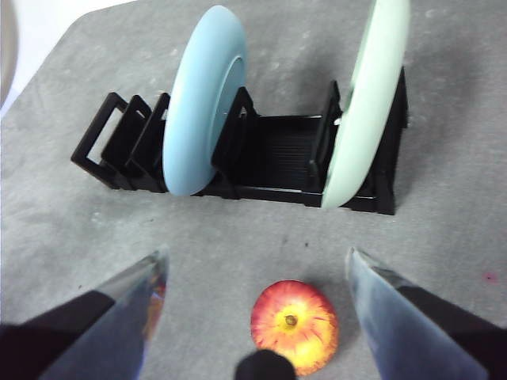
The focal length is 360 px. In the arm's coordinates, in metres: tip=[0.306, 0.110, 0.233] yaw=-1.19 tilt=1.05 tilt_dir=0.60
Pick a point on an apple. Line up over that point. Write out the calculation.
Apple: at (295, 320)
Where the gripper would land: (349, 367)
Offset right in the image ≈ -0.029 m
Offset up in the image ≈ 0.024 m
Image right, in the arm's axes = (cos(yaw), sin(yaw)) = (cos(-1.19), sin(-1.19)) = (0.372, -0.928)
Image up, in the arm's axes = (-sin(yaw), cos(yaw)) = (0.928, 0.372)
Move = offset right × image right + offset up × image up = -0.029 × (0.372, -0.928) + 0.024 × (0.928, 0.372) = (0.011, 0.036) m
Target = tip + move = (0.306, 0.110) + (0.011, 0.036) = (0.317, 0.146) m
Length of the move = √(0.011² + 0.036²) = 0.038 m
Lined up before the move (within 0.02 m)? 0.038 ≥ 0.02, so no
